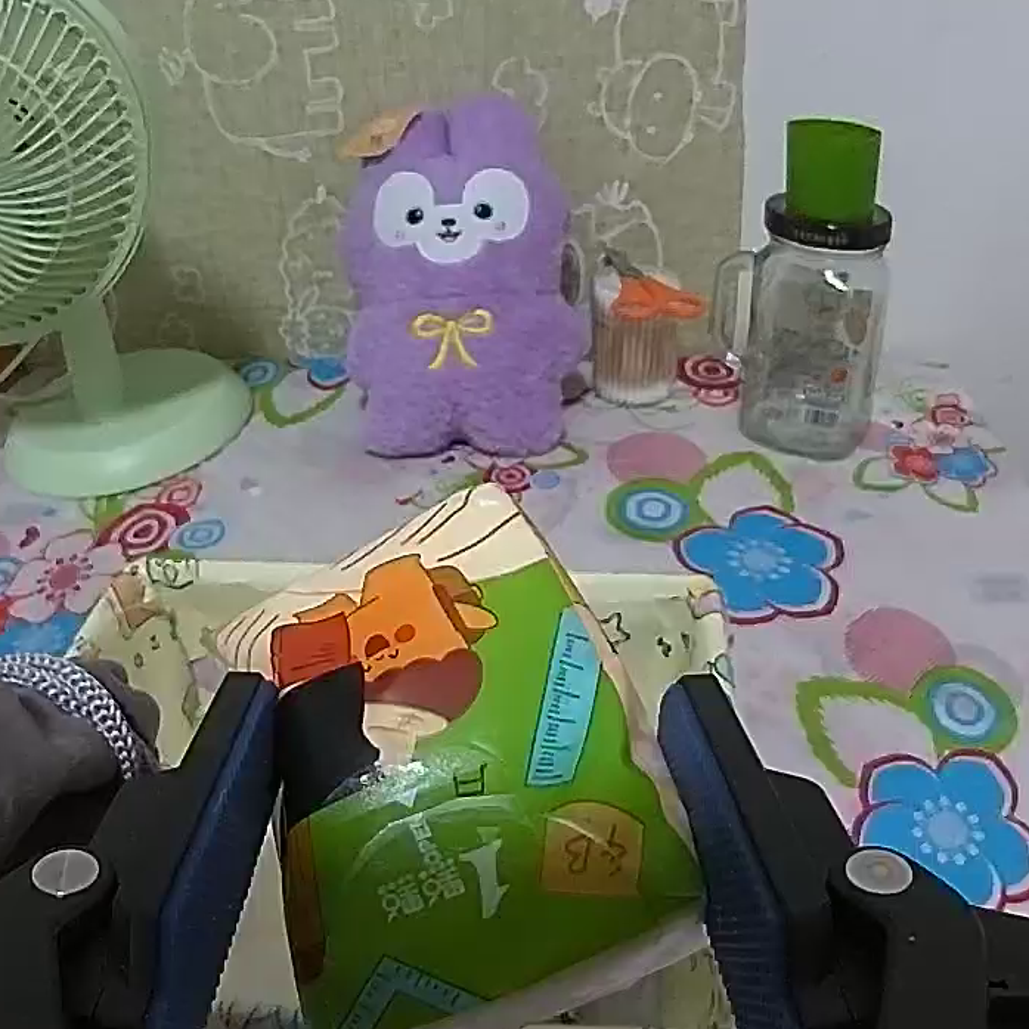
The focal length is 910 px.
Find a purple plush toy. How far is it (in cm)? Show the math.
Position in the image: (464, 343)
Edges: (354, 284), (559, 272)
Size in the image = √((559 − 354)² + (284 − 272)²) = 205 px
Real size ≈ 11.9 cm
Depth = focal length × real size / size in the image = 910 × 11.9 / 205 = 52.8 cm
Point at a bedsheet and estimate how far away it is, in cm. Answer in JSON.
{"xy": [923, 656], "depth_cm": 36.1}
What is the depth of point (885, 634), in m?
0.375
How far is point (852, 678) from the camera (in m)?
0.355
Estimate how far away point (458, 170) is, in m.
0.518
